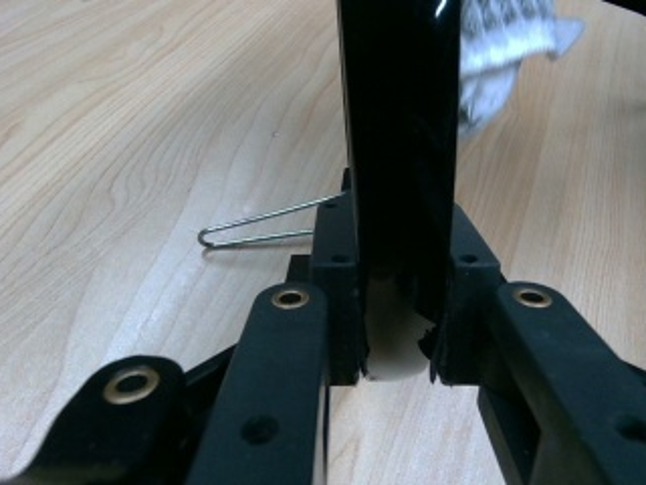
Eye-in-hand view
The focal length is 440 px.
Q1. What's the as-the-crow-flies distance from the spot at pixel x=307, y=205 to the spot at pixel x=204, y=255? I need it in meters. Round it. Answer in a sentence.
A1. The distance separating the spot at pixel x=307, y=205 and the spot at pixel x=204, y=255 is roughly 0.06m.

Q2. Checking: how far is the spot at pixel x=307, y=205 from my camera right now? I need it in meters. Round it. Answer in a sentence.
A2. From the lens, the spot at pixel x=307, y=205 is about 0.23m away.

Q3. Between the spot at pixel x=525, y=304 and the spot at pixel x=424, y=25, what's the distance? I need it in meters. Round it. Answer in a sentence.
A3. The 3D distance between the spot at pixel x=525, y=304 and the spot at pixel x=424, y=25 comes to 0.05m.

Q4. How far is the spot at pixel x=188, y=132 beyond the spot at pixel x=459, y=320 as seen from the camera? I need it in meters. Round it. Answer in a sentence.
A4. Compared with the spot at pixel x=459, y=320, the spot at pixel x=188, y=132 is farther from the lens by 0.17m.

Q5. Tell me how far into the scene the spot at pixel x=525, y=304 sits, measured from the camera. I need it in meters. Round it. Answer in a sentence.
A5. Looking through the camera, the spot at pixel x=525, y=304 is about 0.07m away.

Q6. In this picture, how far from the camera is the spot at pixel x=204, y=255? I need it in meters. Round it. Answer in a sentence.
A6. The spot at pixel x=204, y=255 has a depth from the camera of 0.21m.

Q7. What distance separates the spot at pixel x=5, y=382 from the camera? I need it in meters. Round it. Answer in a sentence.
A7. In this image, the depth of the spot at pixel x=5, y=382 is roughly 0.17m.

